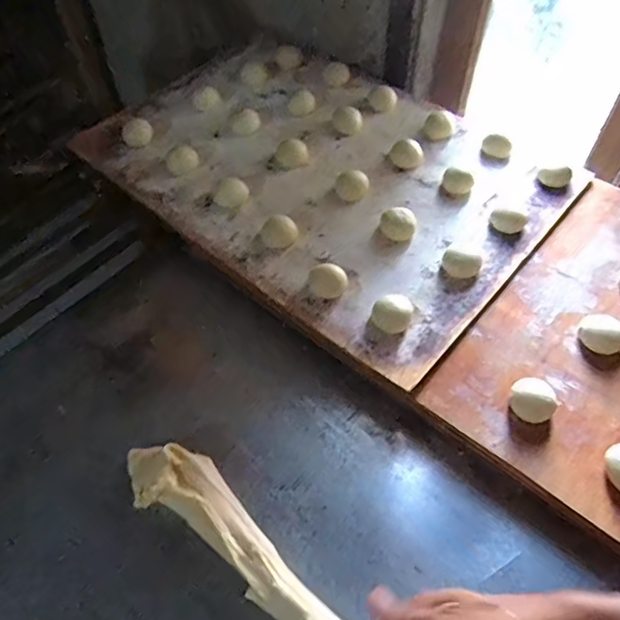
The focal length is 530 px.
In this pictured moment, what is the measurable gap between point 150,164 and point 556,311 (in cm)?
55.9

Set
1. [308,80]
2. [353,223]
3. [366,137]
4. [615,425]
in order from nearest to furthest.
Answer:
[615,425], [353,223], [366,137], [308,80]

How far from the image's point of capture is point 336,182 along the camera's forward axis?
0.699m

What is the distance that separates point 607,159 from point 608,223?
0.559 ft

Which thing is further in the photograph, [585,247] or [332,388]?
[585,247]

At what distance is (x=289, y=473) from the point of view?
519 mm

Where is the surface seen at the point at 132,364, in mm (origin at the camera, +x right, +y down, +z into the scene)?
(-199, 61, 598)

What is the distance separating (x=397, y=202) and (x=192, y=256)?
0.890ft

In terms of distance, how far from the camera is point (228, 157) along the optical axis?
745mm

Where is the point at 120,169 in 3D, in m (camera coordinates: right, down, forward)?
(-0.263, -0.195, 0.740)

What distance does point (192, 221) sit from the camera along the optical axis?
26.82 inches

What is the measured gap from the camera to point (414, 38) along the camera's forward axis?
0.808 metres

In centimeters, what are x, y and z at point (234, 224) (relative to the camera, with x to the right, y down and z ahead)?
(-9.5, -10.8, 67.4)

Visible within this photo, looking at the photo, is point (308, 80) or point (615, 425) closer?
point (615, 425)

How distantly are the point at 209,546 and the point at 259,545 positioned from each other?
59 millimetres

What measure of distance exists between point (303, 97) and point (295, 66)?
95 millimetres

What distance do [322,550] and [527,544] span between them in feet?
0.596

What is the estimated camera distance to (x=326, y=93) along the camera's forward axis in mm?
827

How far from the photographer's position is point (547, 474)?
19.11 inches

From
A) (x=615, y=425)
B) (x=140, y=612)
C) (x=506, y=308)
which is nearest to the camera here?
(x=140, y=612)

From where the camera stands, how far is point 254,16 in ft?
3.457

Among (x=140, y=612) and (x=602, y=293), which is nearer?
(x=140, y=612)

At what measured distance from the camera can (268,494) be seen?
51.1 centimetres
